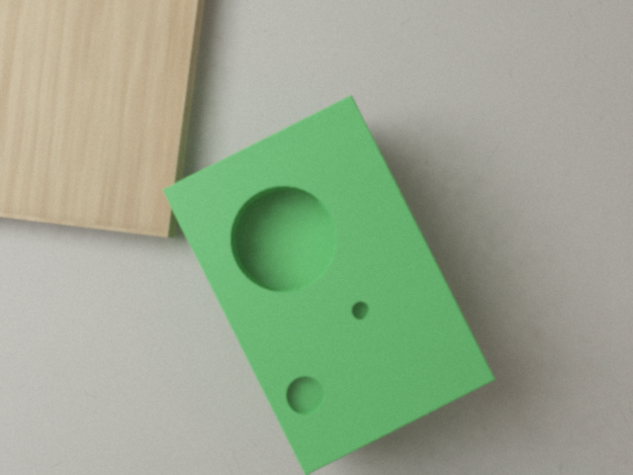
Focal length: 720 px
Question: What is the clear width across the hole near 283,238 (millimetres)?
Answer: About 37 mm.

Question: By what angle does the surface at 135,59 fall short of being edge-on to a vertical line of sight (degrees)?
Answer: About 90°.

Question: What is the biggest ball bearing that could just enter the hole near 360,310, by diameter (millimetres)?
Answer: About 6 mm.

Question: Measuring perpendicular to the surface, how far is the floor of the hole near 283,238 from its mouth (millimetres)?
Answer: About 17 mm.

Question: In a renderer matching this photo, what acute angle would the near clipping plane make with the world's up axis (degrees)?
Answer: About 89°.

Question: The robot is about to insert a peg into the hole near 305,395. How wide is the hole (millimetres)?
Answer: About 13 mm.

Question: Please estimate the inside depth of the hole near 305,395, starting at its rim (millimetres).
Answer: About 4 mm.

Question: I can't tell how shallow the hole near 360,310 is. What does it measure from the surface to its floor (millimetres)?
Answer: About 6 mm.

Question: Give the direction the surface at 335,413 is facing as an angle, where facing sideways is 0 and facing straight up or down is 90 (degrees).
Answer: About 90°.

